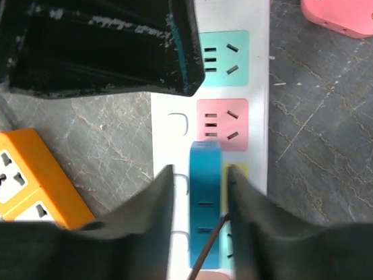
Q: What's the approach distance from the fingertips to the orange strip near (21, 177), in inches?
A: 1.6 inches more.
Q: From the tips of the fingers, how far is it to the blue plug near (206, 177), in inches?
A: The blue plug near (206, 177) is 0.2 inches away.
Q: Checking alignment with the orange strip near (21, 177): does the arm go left or right?
A: That's left.
